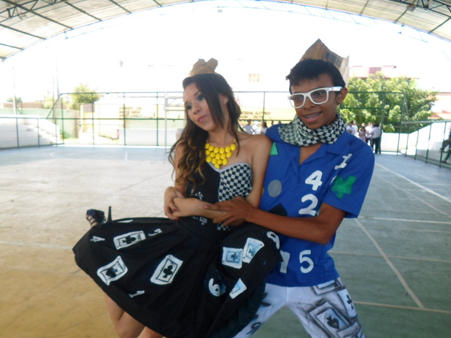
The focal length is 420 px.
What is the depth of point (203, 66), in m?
1.70
